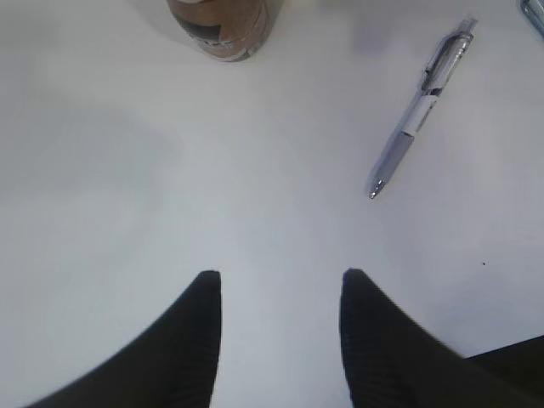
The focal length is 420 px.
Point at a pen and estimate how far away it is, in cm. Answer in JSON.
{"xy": [440, 68], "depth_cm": 31.0}
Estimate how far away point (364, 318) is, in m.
0.093
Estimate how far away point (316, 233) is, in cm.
33.6
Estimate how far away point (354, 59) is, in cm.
32.1
